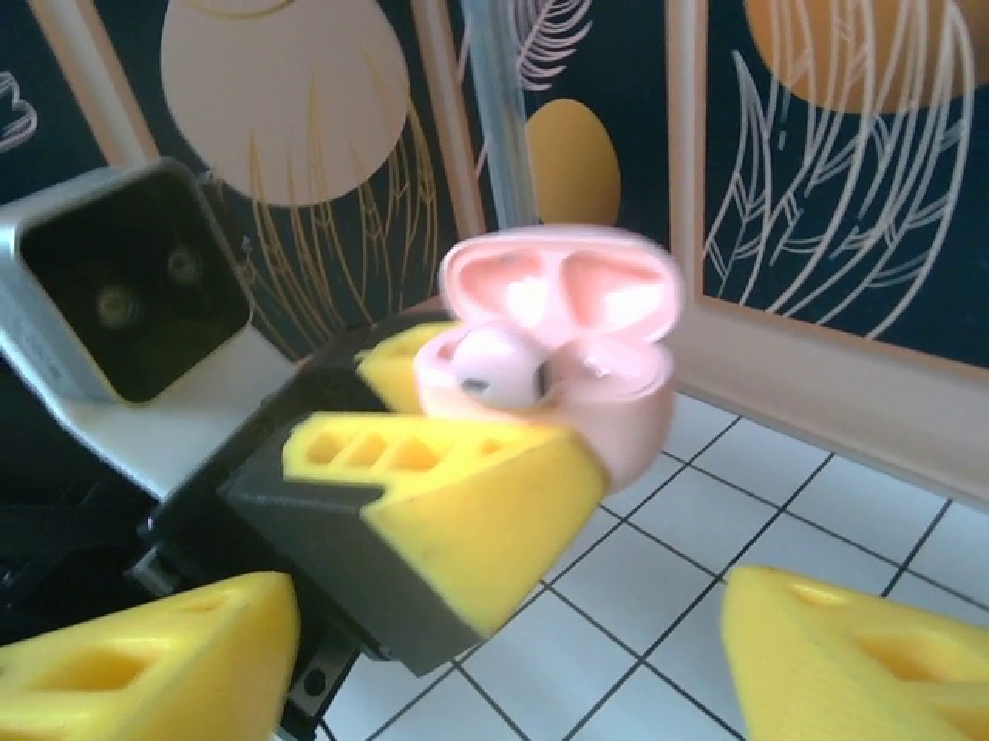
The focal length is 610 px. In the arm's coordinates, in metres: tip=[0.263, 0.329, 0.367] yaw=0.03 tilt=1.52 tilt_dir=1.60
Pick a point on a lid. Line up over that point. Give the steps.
Lid: pixel (558, 281)
Going straight down, the gripper lands: below the picture
Gap right in the picture ≈ 0.016 m
Gap up in the picture ≈ 0.047 m
Picture right, in the arm's axes = (cos(yaw), sin(yaw)) = (cos(0.03), sin(0.03)) = (1.000, 0.030)
Picture up, in the arm's axes = (-sin(yaw), cos(yaw)) = (-0.030, 1.000)
Move = gap right × picture right + gap up × picture up = 0.016 × (1.000, 0.030) + 0.047 × (-0.030, 1.000) = (0.015, 0.047) m
Target = tip + move = (0.263, 0.329) + (0.015, 0.047) = (0.278, 0.376) m
Distance to move = √(0.015² + 0.047²) = 0.049 m
Lined up to begin with (within 0.02 m)? 0.049 ≥ 0.02, so no
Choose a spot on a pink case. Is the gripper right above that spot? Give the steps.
Pink case: pixel (595, 292)
Going straight down, the gripper lands: below the picture
Gap right in the picture ≈ 0.022 m
Gap up in the picture ≈ 0.044 m
Picture right, in the arm's axes = (cos(yaw), sin(yaw)) = (cos(0.03), sin(0.03)) = (1.000, 0.030)
Picture up, in the arm's axes = (-sin(yaw), cos(yaw)) = (-0.030, 1.000)
Move = gap right × picture right + gap up × picture up = 0.022 × (1.000, 0.030) + 0.044 × (-0.030, 1.000) = (0.021, 0.045) m
Target = tip + move = (0.263, 0.329) + (0.021, 0.045) = (0.284, 0.374) m
Distance to move = √(0.021² + 0.045²) = 0.050 m
Lined up (within 0.02 m)? 0.050 ≥ 0.02, so no
